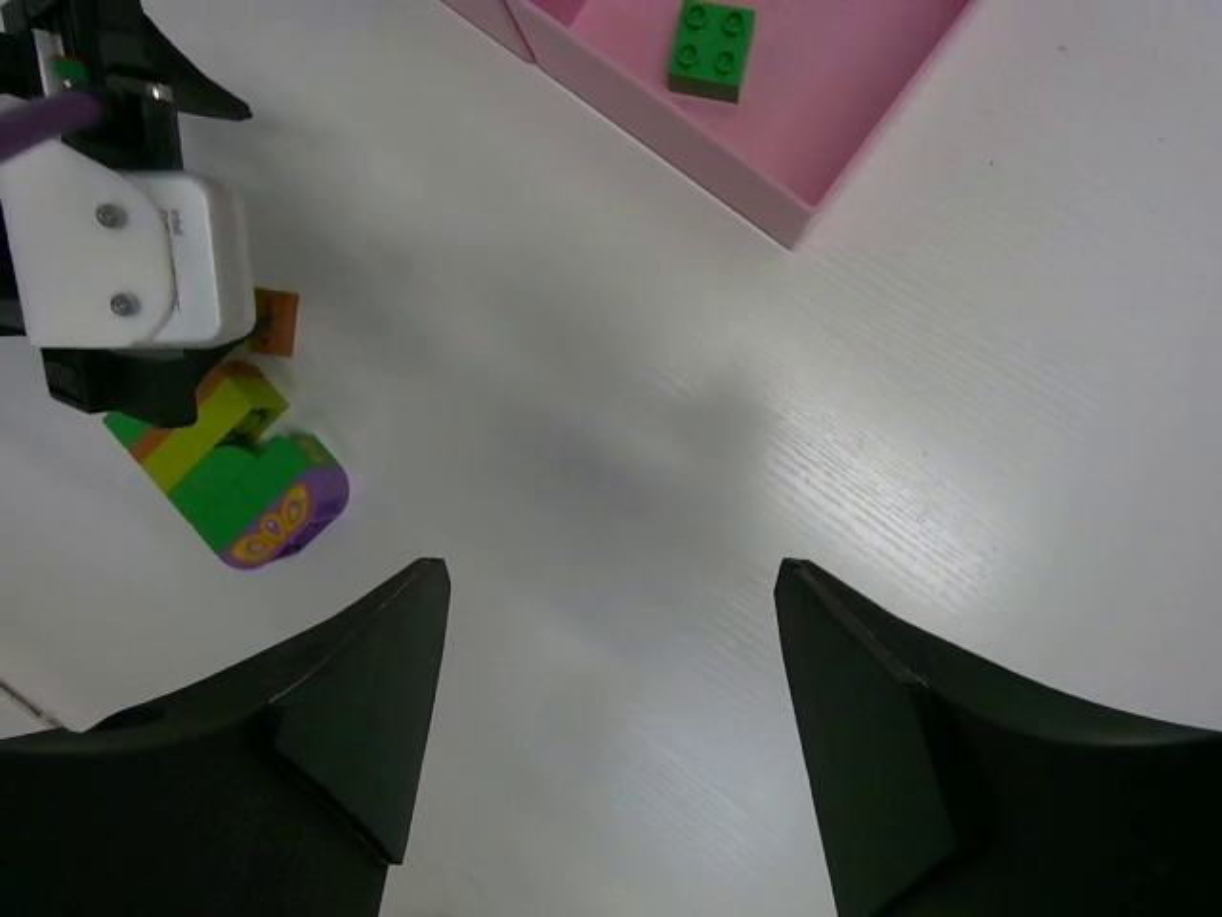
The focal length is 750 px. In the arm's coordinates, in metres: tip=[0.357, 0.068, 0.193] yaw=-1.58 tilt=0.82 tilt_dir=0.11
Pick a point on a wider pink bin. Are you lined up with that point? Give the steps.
Wider pink bin: at (841, 115)
Going straight down, the gripper lands at: (670, 493)
Error right in the image ~ 0.075 m
Error up in the image ~ 0.168 m
Image right, in the arm's axes = (cos(yaw), sin(yaw)) = (cos(-1.58), sin(-1.58)) = (-0.009, -1.000)
Image up, in the arm's axes = (-sin(yaw), cos(yaw)) = (1.000, -0.009)
Move = error right * image right + error up * image up = 0.075 * (-0.009, -1.000) + 0.168 * (1.000, -0.009) = (0.167, -0.077) m
New position = tip + move = (0.357, 0.068) + (0.167, -0.077) = (0.524, -0.009) m
Distance to move = sqrt(0.167**2 + (-0.077)**2) = 0.184 m
Lined up (within 0.02 m)? 0.184 >= 0.02, so no
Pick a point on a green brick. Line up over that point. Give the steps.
Green brick: at (711, 46)
Going straight down, the gripper lands at: (670, 493)
Error right in the image ~ 0.019 m
Error up in the image ~ 0.192 m
Image right, in the arm's axes = (cos(yaw), sin(yaw)) = (cos(-1.58), sin(-1.58)) = (-0.009, -1.000)
Image up, in the arm's axes = (-sin(yaw), cos(yaw)) = (1.000, -0.009)
Move = error right * image right + error up * image up = 0.019 * (-0.009, -1.000) + 0.192 * (1.000, -0.009) = (0.192, -0.021) m
New position = tip + move = (0.357, 0.068) + (0.192, -0.021) = (0.549, 0.047) m
Distance to move = sqrt(0.192**2 + (-0.021)**2) = 0.193 m
Already lined up (within 0.02 m)? 0.193 >= 0.02, so no
